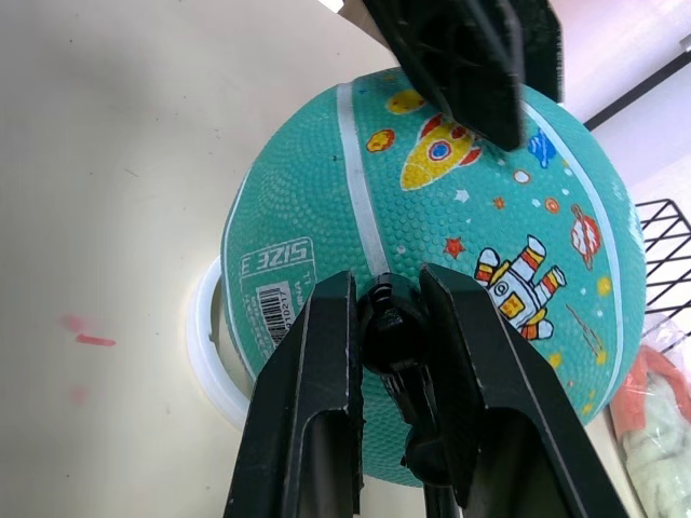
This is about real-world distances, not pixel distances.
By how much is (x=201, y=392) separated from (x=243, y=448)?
0.513 feet

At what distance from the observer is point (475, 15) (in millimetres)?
98

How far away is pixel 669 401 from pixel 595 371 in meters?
0.445

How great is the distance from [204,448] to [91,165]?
159 mm

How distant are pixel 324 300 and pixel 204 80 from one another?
31.2cm

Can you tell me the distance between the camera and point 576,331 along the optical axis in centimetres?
11.5

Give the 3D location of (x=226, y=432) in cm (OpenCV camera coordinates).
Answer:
(-5.5, 8.3, 19.7)

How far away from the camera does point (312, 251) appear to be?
0.119 meters

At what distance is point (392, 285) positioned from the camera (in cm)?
9.8

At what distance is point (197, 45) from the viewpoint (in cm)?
35.4

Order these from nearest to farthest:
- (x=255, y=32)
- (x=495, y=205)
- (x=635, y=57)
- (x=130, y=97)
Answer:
(x=495, y=205) < (x=130, y=97) < (x=255, y=32) < (x=635, y=57)

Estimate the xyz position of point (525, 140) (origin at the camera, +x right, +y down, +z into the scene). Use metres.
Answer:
(0.053, -0.034, 0.122)

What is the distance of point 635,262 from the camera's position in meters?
0.129

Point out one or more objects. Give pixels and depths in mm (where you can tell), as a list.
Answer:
- small black fitting [394,334]: 87 mm
- white ring [205,356]

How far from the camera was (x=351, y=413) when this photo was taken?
0.061m

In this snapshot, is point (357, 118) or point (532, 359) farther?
point (357, 118)

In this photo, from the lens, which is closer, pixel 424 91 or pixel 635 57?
pixel 424 91

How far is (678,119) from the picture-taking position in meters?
0.699
